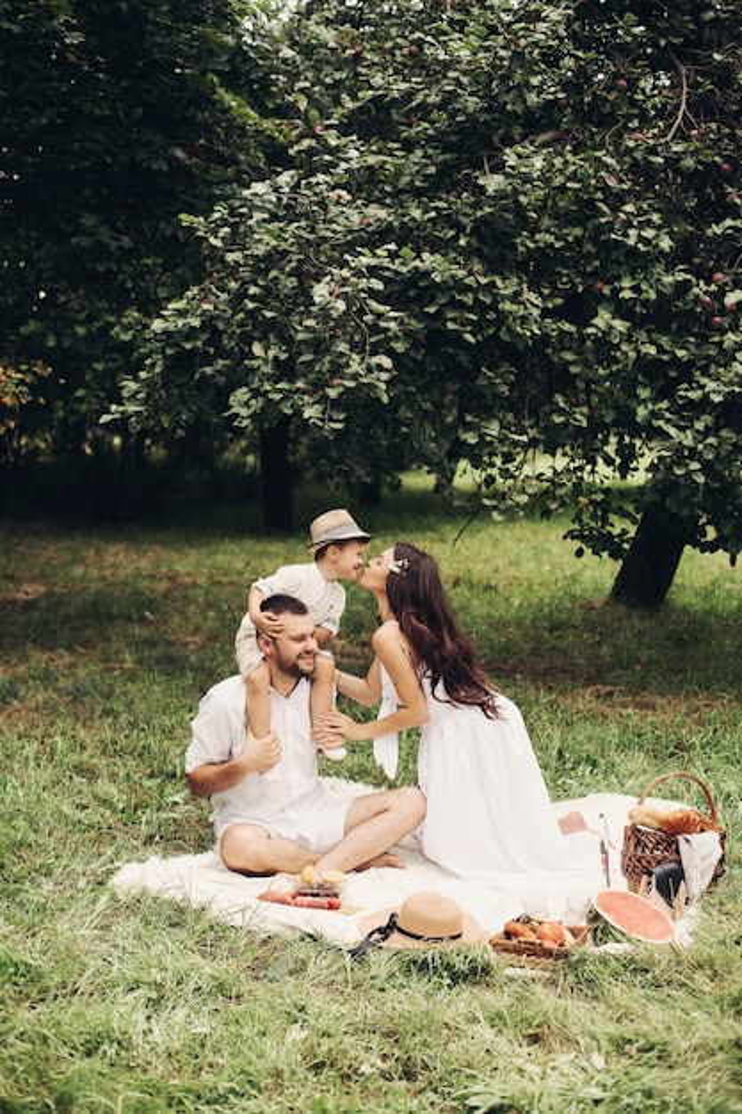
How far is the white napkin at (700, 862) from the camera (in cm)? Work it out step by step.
Endpoints: (683, 835), (694, 902)
Physical size ~ 27.9 cm
Size in the image = sqrt((694 - 683)**2 + (902 - 835)**2) = 68 px
Focal length ~ 1180 px
Depth = focal length * physical size / size in the image = 1180 * 27.9 / 68 = 484.1 cm
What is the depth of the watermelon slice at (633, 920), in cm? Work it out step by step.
Endpoints: (596, 894), (673, 940)
Physical size ~ 34.3 cm
Size in the image = sqrt((673 - 596)**2 + (940 - 894)**2) = 90 px
Depth = focal length * physical size / size in the image = 1180 * 34.3 / 90 = 449.7 cm
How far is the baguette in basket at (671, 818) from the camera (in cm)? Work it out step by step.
Endpoints: (628, 818), (714, 824)
Physical size ~ 35.5 cm
Size in the image = sqrt((714 - 628)**2 + (824 - 818)**2) = 86 px
Depth = focal length * physical size / size in the image = 1180 * 35.5 / 86 = 487.1 cm
